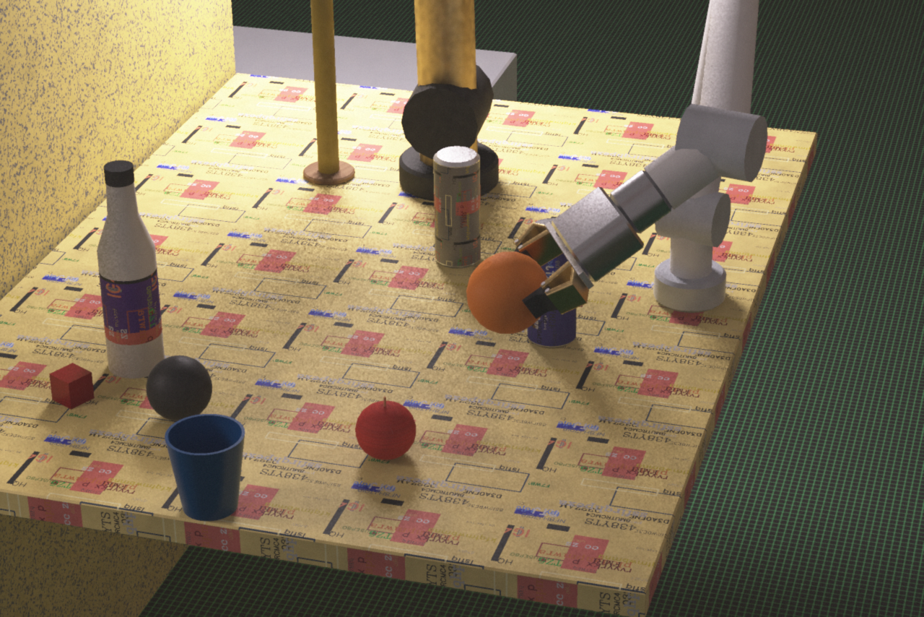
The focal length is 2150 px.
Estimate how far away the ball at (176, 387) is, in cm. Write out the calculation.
True size ≈ 6.5 cm
Edge pixels: (147, 396), (210, 377)
Size in pixels = √((210 - 147)² + (396 - 377)²) = 66 px
Depth = focal length · true size / size in pixels = 2150 · 6.5 / 66 = 211.7 cm
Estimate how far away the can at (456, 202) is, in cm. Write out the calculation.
True size ≈ 14.1 cm
Edge pixels: (456, 146), (457, 268)
Size in pixels = √((457 - 456)² + (268 - 146)²) = 122 px
Depth = focal length · true size / size in pixels = 2150 · 14.1 / 122 = 248.5 cm
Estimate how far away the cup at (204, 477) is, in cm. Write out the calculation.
True size ≈ 10.1 cm
Edge pixels: (204, 414), (204, 520)
Size in pixels = 520 - 414 = 106 px
Depth = focal length · true size / size in pixels = 2150 · 10.1 / 106 = 204.9 cm
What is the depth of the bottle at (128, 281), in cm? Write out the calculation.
True size ≈ 23.8 cm
Edge pixels: (117, 160), (138, 378)
Size in pixels = √((138 - 117)² + (378 - 160)²) = 219 px
Depth = focal length · true size / size in pixels = 2150 · 23.8 / 219 = 233.7 cm
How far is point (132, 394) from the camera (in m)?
2.233
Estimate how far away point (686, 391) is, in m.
2.226
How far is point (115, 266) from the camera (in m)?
2.202
